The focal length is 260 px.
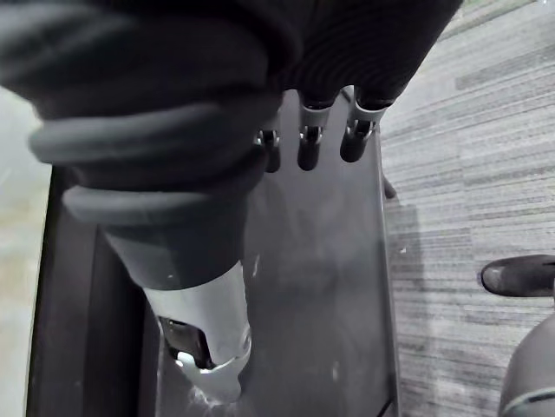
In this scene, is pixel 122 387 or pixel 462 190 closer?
pixel 122 387

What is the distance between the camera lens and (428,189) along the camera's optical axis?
0.572 metres

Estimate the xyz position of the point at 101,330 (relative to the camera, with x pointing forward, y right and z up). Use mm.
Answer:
(79, -51, -34)

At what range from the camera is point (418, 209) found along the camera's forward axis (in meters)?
0.580

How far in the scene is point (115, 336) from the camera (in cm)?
8.3

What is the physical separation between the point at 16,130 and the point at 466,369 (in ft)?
2.218

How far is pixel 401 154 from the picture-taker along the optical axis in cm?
62.0

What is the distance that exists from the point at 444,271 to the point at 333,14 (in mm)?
611

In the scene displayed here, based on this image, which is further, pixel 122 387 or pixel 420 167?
pixel 420 167

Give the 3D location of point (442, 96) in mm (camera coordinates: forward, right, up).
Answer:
(583, 381, 271)

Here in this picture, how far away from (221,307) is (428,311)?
607 mm

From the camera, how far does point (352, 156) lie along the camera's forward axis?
6.47 inches

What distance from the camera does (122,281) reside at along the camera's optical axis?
0.282ft

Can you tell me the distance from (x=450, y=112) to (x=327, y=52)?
26.00 inches

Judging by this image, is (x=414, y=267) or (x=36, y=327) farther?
(x=414, y=267)

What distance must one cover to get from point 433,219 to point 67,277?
0.631m

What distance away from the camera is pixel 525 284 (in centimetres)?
44.4

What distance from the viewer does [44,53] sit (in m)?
0.032

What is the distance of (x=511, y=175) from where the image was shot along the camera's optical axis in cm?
49.0

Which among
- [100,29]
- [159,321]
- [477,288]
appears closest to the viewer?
[100,29]

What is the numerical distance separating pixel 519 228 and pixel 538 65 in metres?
0.315

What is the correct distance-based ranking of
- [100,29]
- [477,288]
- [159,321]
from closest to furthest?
[100,29] → [159,321] → [477,288]

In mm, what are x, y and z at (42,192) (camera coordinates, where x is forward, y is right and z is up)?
(72, -63, 7)
